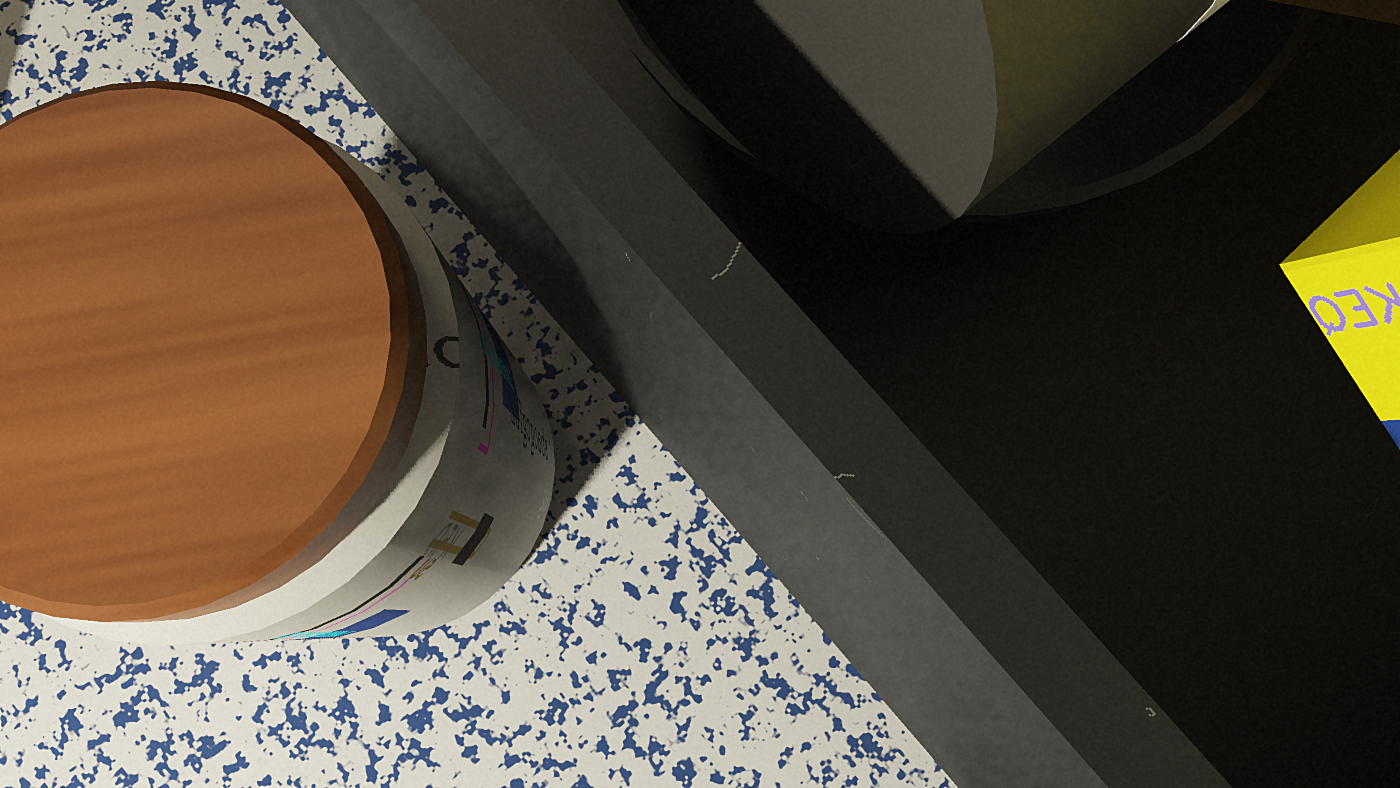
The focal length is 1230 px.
Q1. Is distance camera to the spot at (x=964, y=19) smaller than 60 millimeters? (Y/N)
A1. N

Q2. How far off is the spot at (x=1233, y=770) from whoever took this picture? Roughly is fine.
A2. Looks like 287 millimeters.

Q3. Give me the direct distance from the spot at (x=1233, y=770) to the jar at (x=243, y=384). Roughly is fine.
A3. Approximately 241 millimeters.

Q4. So how much further back is the spot at (x=1330, y=560) than the spot at (x=550, y=185), then? Roughly is fine.
A4. Roughly 141 millimeters farther from the camera.

